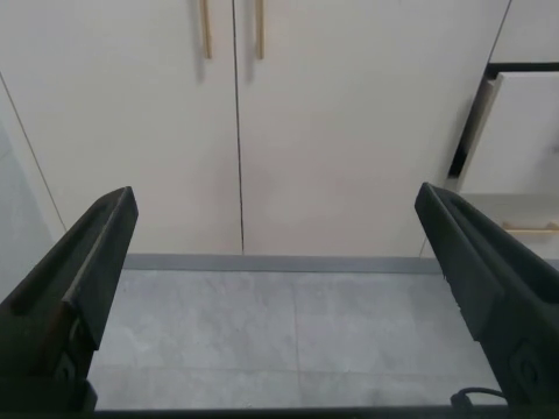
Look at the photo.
### Please tell me the depth of the point at (x=297, y=377) as seen from the camera. I need it in inches. Leave out the unit.
31.5

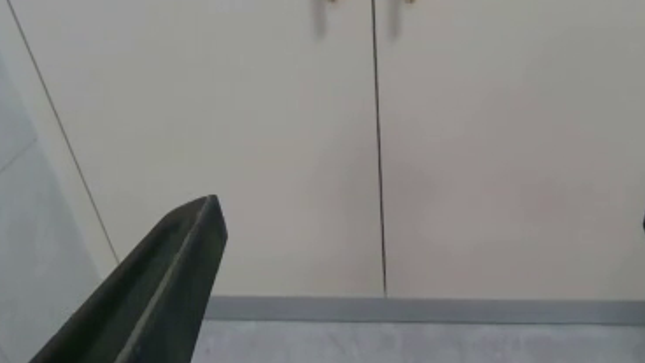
### Please tell me the depth of the point at (x=474, y=116) as seen from the camera. I need it in inches. Leave out the unit.
27.8

